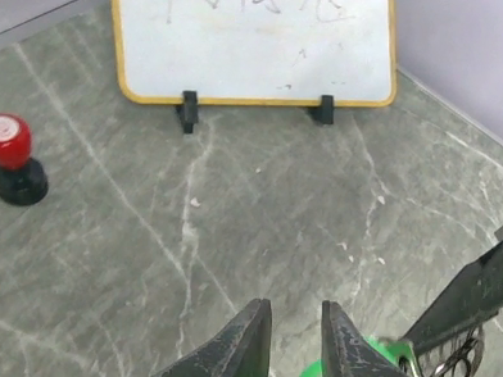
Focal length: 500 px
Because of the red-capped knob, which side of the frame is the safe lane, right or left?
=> right
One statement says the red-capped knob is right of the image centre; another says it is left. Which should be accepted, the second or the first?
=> the second
